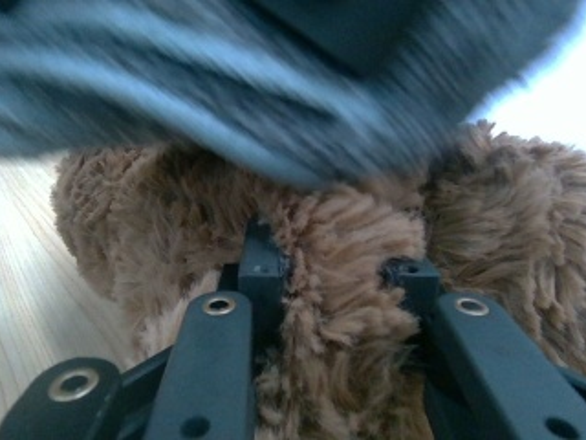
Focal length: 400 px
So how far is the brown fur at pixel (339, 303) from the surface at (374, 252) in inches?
0.5 in

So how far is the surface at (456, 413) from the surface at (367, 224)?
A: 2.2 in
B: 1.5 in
B

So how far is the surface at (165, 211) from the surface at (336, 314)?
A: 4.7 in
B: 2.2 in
B

